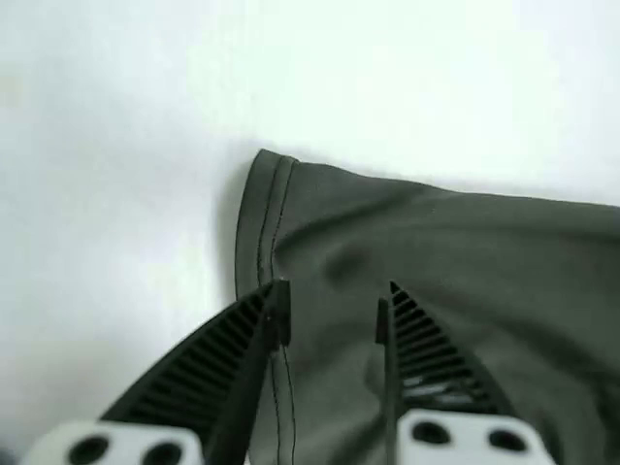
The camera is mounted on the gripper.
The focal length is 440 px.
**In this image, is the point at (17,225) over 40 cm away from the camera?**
no

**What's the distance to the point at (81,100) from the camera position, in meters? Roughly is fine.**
Looks like 0.19 m.

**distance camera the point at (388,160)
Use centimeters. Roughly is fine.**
20 cm from the camera.

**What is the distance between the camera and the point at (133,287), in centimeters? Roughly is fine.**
Close to 20 cm.

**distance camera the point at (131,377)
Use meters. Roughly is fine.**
Roughly 0.20 m from the viewpoint.

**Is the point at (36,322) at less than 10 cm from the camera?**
no

